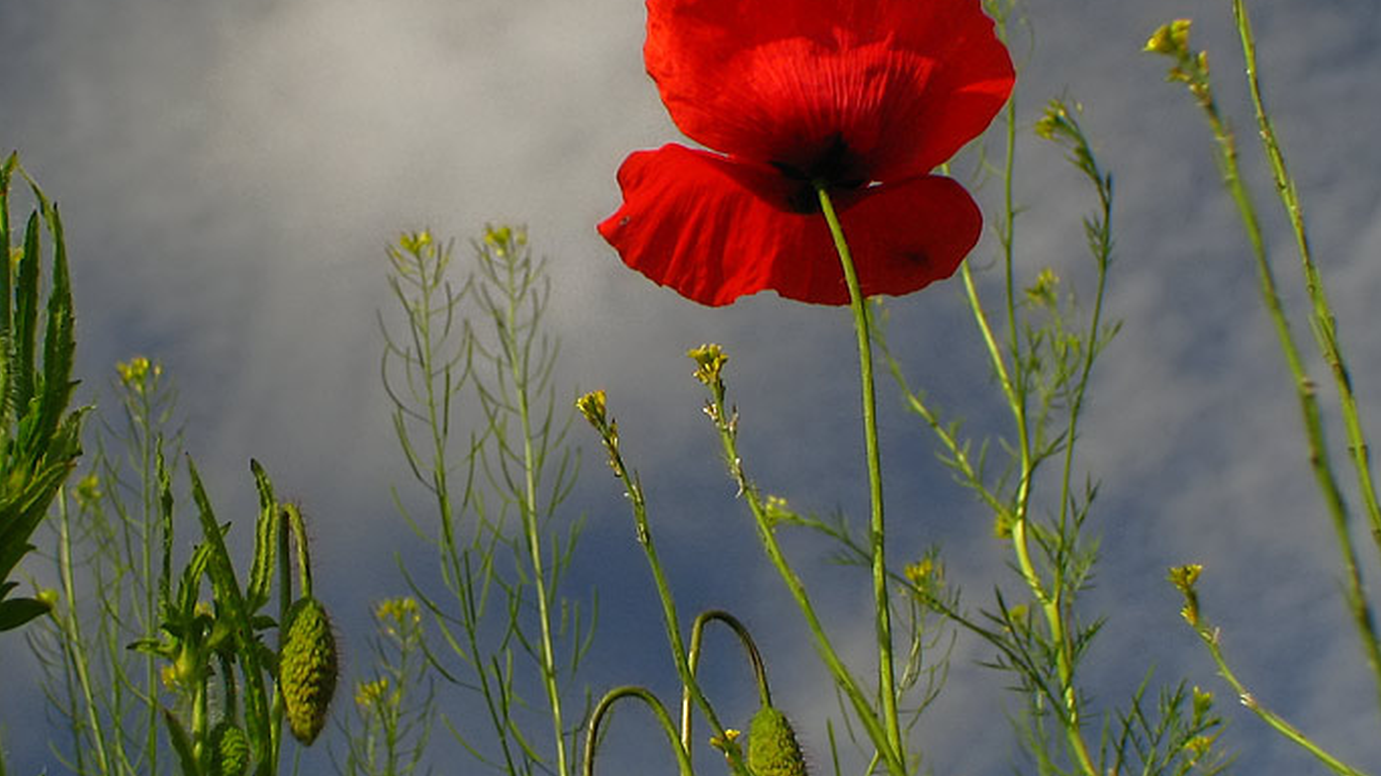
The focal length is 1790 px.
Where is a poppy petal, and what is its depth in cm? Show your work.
Position in the image: (773, 237)
Edge pixels: (607, 221), (975, 241)
Apparent size = √((975 − 607)² + (241 − 221)²) = 369 px
Physical size ≈ 6.6 cm
Distance = focal length × physical size ÷ apparent size = 1790 × 6.6 ÷ 369 = 32.0 cm
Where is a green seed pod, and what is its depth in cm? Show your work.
Position in the image: (308, 667)
Edge pixels: (306, 742), (310, 599)
Apparent size = √((310 − 306)² + (742 − 599)²) = 143 px
Physical size ≈ 2.1 cm
Distance = focal length × physical size ÷ apparent size = 1790 × 2.1 ÷ 143 = 26.3 cm
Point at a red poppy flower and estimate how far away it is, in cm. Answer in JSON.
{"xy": [807, 110], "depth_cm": 30.1}
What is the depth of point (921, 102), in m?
0.30
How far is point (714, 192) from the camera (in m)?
0.32
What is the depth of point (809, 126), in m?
0.30
